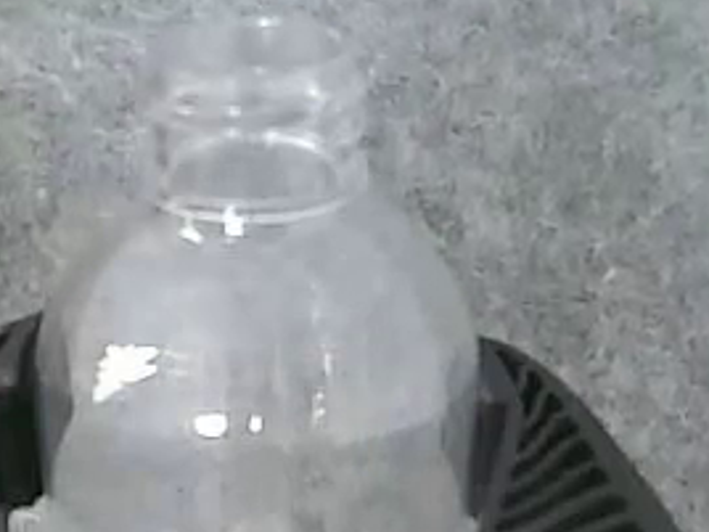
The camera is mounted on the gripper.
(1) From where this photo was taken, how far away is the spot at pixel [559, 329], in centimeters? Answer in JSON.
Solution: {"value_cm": 21.4}
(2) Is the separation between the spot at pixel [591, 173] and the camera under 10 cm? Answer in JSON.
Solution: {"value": false}
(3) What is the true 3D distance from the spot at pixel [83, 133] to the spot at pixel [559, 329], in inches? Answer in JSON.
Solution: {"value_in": 3.8}
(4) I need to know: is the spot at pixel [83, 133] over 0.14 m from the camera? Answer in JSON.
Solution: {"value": true}
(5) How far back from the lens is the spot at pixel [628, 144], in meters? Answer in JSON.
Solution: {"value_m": 0.223}
